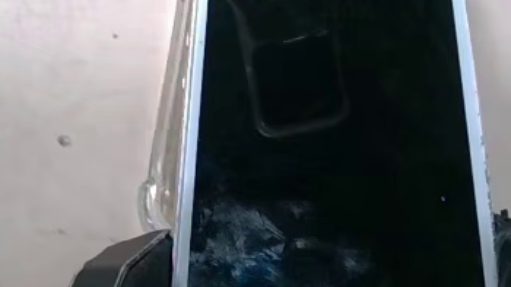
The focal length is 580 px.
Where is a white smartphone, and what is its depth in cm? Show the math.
Position in the image: (335, 216)
Endpoints: (172, 232), (491, 234)
Size in pixels = √((491 - 172)² + (234 - 232)²) = 319 px
Physical size ≈ 5.1 cm
Distance = focal length · physical size / size in pixels = 580 · 5.1 / 319 = 9.3 cm
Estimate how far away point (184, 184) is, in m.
0.098
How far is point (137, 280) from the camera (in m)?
0.077
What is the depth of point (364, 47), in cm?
10.6
